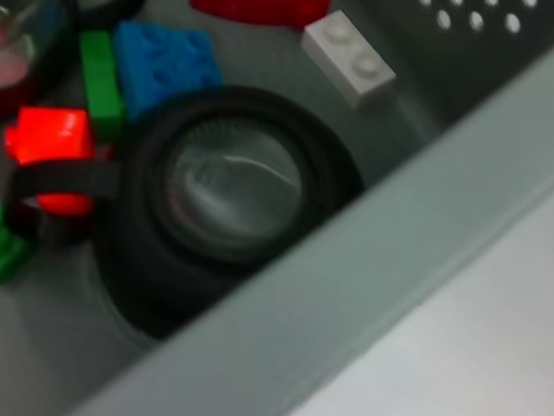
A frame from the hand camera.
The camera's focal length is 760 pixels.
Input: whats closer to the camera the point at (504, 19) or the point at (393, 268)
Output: Should be the point at (393, 268).
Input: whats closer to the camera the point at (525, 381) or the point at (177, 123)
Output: Should be the point at (177, 123).
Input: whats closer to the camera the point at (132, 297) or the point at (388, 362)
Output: Should be the point at (132, 297).
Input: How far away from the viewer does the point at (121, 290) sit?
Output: About 19.5cm.
